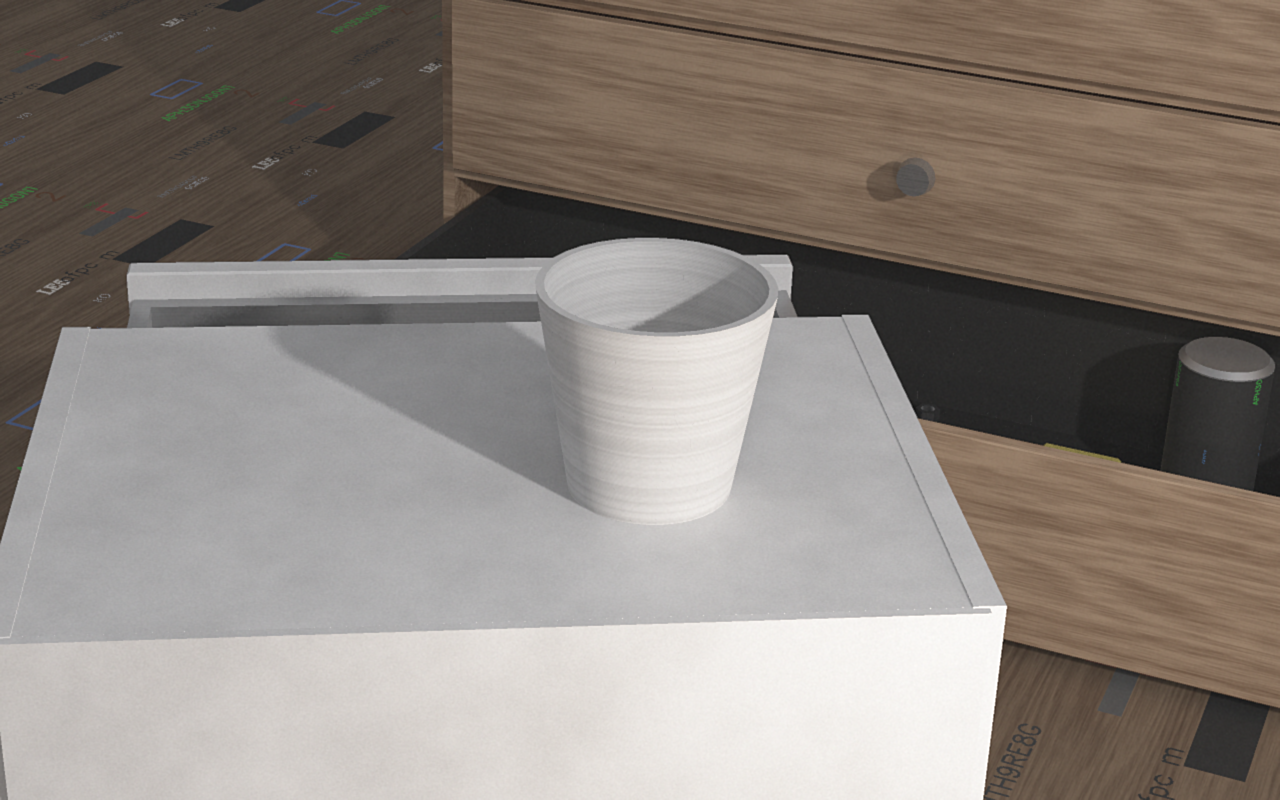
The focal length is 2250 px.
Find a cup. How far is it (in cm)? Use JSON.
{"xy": [653, 388], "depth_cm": 72.1}
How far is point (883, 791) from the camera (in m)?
0.737
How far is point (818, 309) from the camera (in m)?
1.762
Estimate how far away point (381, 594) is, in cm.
70.9
